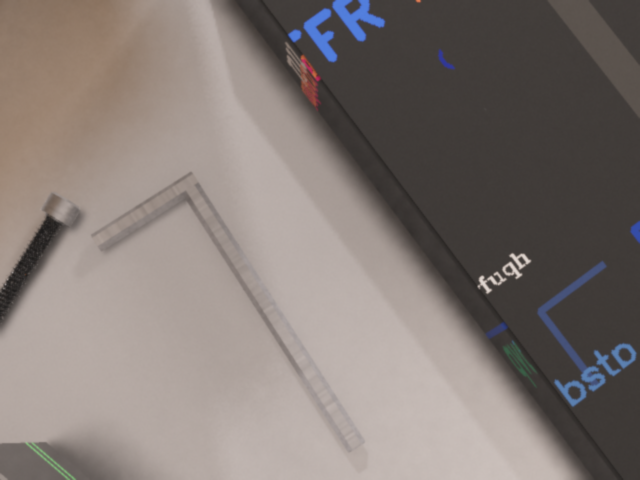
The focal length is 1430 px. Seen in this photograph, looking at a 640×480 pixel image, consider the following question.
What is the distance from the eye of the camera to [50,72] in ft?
1.301

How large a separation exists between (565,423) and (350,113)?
0.096m

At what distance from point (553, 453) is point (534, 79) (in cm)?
10.0

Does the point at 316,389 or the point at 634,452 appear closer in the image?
the point at 634,452

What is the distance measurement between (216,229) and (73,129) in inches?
1.95

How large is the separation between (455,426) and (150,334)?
8.6 cm

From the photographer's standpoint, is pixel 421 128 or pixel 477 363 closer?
pixel 421 128

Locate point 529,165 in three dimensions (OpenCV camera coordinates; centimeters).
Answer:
(5.2, -1.9, 35.7)

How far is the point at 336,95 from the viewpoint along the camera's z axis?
0.359m

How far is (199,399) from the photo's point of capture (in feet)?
1.261

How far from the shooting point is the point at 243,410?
0.384 metres

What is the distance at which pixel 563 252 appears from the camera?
13.93 inches

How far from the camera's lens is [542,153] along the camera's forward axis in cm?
35.7

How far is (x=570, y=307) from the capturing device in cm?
35.2

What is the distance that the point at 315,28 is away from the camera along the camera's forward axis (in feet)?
1.187

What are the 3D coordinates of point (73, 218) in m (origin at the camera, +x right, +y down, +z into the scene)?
(-0.067, -0.006, 0.385)

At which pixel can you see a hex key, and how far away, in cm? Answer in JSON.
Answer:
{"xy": [248, 284], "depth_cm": 38.4}
